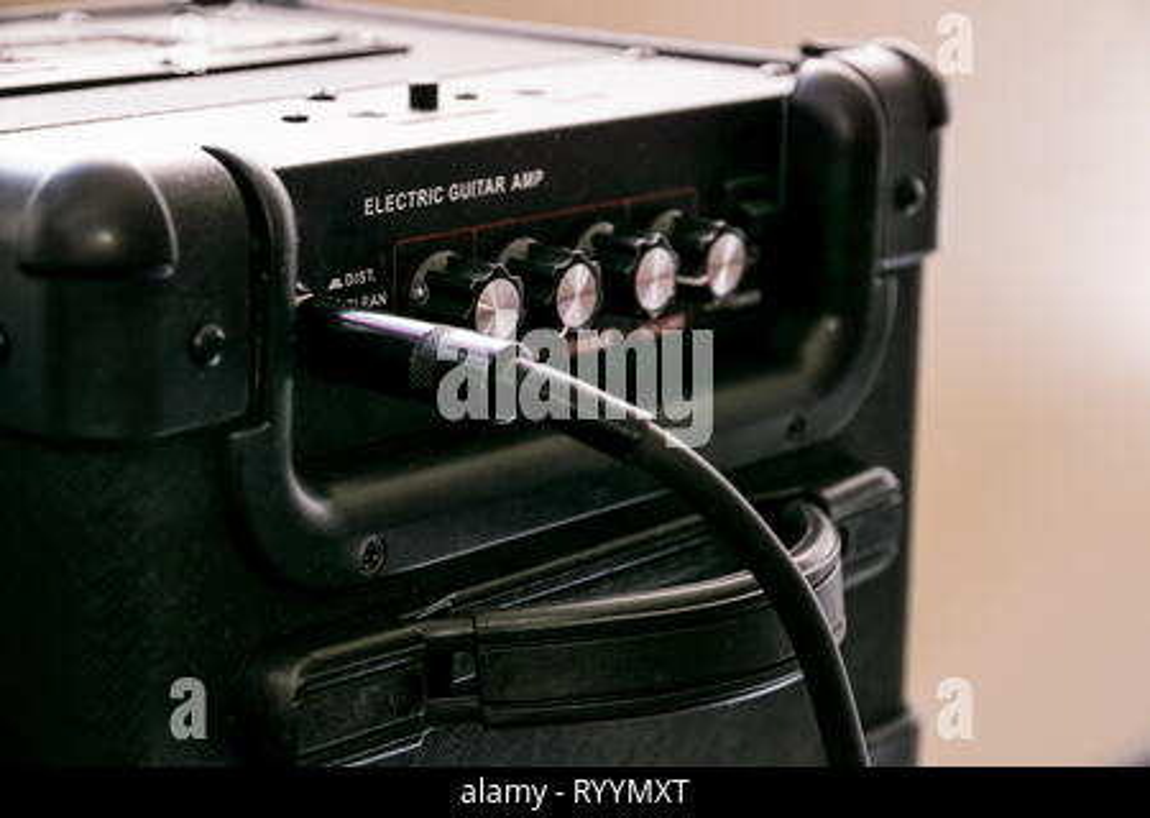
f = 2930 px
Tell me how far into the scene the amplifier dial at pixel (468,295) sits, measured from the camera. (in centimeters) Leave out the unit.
67.9
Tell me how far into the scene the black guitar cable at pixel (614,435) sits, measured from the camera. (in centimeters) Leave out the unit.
62.3
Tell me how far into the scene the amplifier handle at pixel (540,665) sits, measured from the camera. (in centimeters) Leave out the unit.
67.0
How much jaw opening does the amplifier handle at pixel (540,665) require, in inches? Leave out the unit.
1.0
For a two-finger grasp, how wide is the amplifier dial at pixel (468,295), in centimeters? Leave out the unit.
1.5
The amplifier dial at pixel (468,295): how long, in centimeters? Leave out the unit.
2.7
